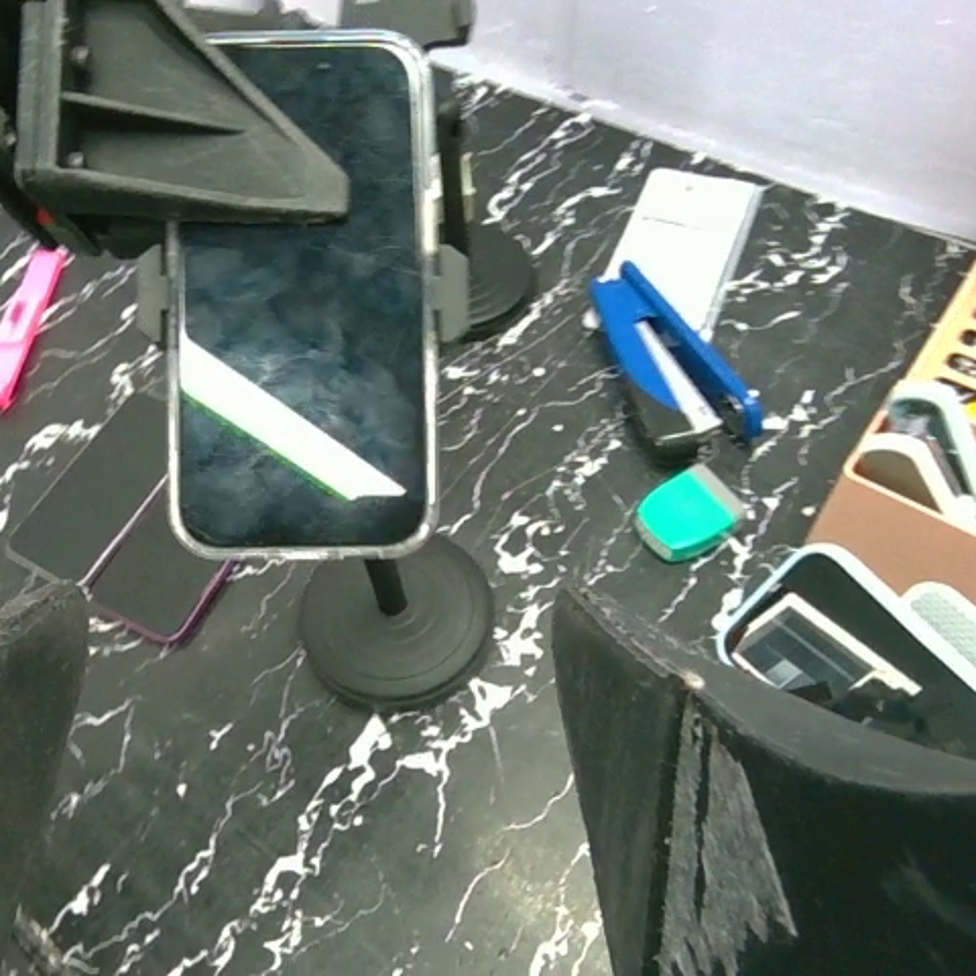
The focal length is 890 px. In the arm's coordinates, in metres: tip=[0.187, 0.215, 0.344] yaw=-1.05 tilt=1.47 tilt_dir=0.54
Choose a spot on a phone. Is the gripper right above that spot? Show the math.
Phone: pixel (303, 324)
Where the gripper would land: (454, 919)
Offset right in the picture ≈ -0.013 m
Offset up in the picture ≈ 0.108 m
Picture right, in the arm's axes = (cos(yaw), sin(yaw)) = (cos(-1.05), sin(-1.05)) = (0.498, -0.867)
Picture up, in the arm's axes = (-sin(yaw), cos(yaw)) = (0.867, 0.498)
Move = offset right * picture right + offset up * picture up = -0.013 * (0.498, -0.867) + 0.108 * (0.867, 0.498) = (0.087, 0.065) m
Goal = tip + move = (0.187, 0.215) + (0.087, 0.065) = (0.274, 0.280) m
Length of the move = sqrt(0.087^2 + 0.065^2) = 0.109 m
Lined up (within 0.02 m)? 0.109 >= 0.02, so no
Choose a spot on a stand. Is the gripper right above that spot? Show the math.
Stand: pixel (393, 611)
Where the gripper would land: (454, 919)
Offset right in the picture ≈ -0.022 m
Offset up in the picture ≈ 0.155 m
Picture right, in the arm's axes = (cos(yaw), sin(yaw)) = (cos(-1.05), sin(-1.05)) = (0.498, -0.867)
Picture up, in the arm's axes = (-sin(yaw), cos(yaw)) = (0.867, 0.498)
Move = offset right * picture right + offset up * picture up = -0.022 * (0.498, -0.867) + 0.155 * (0.867, 0.498) = (0.123, 0.096) m
Goal = tip + move = (0.187, 0.215) + (0.123, 0.096) = (0.310, 0.311) m
Length of the move = sqrt(0.123^2 + 0.096^2) = 0.156 m
Lined up (within 0.02 m)? 0.156 >= 0.02, so no
